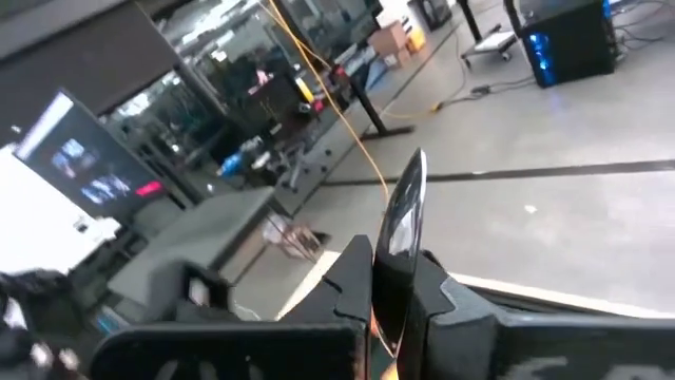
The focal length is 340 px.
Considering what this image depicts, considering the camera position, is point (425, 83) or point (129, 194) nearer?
point (129, 194)

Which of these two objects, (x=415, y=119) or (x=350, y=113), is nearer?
(x=415, y=119)

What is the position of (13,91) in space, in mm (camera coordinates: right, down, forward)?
(-2474, -739, 2533)

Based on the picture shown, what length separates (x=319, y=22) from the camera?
14.309 ft

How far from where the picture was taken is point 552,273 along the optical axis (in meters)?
1.410

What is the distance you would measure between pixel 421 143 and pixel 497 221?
4.146 ft

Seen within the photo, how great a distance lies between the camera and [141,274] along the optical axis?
1.109m

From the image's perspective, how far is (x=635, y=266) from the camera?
1.257 metres

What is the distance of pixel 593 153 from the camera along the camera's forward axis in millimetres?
1788

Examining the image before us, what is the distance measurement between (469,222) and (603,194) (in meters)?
0.620

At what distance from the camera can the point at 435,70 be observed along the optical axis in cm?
412.3

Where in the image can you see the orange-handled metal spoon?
[402,215]

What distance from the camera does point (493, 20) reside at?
4007 millimetres

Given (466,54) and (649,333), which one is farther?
(466,54)

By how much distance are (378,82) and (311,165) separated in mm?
1927

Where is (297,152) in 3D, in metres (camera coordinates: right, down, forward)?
(-0.499, -0.408, 3.701)

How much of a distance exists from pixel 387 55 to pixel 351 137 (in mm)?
1746

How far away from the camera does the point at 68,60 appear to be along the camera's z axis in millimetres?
2748
